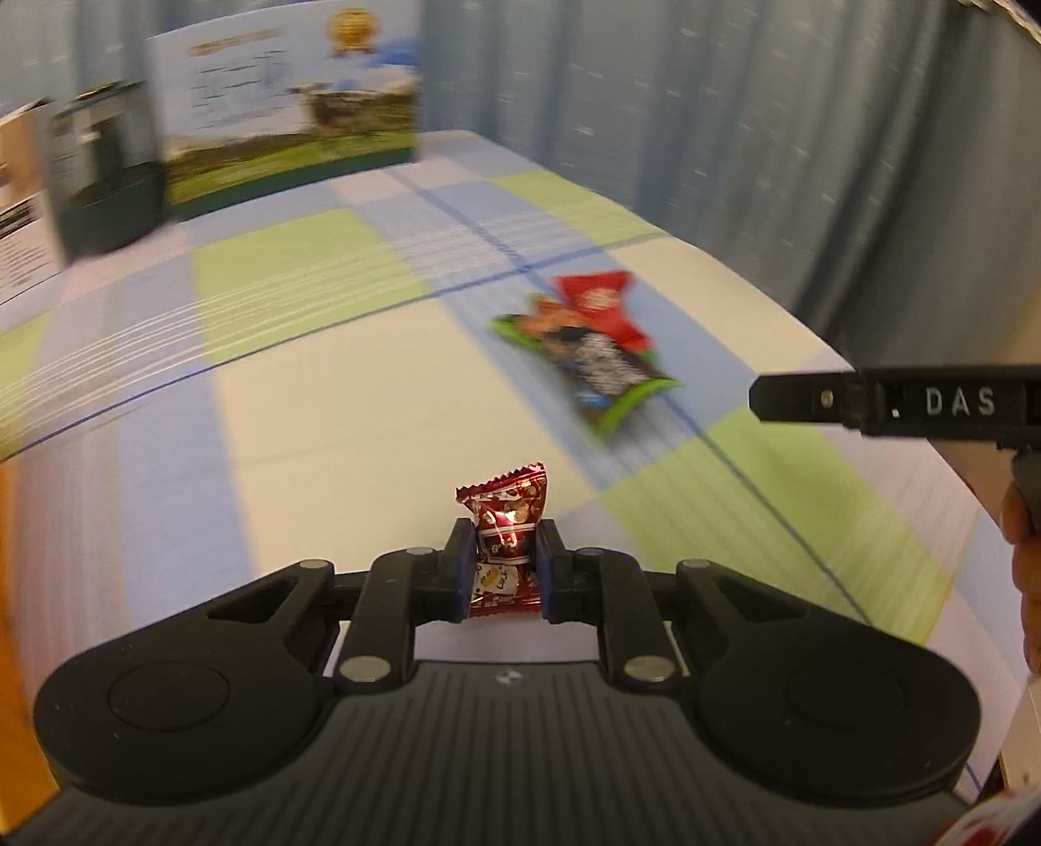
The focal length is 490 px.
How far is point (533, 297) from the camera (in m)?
0.31
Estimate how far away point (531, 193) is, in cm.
44.3
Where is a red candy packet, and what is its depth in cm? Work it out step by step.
Position in the image: (507, 506)
Endpoints: (500, 476), (513, 610)
Span in pixels = √((513 − 500)² + (610 − 476)²) = 135 px
Actual span ≈ 4.5 cm
Distance from the camera = focal length × actual span ÷ span in pixels = 490 × 4.5 ÷ 135 = 16.3 cm
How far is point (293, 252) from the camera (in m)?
0.34
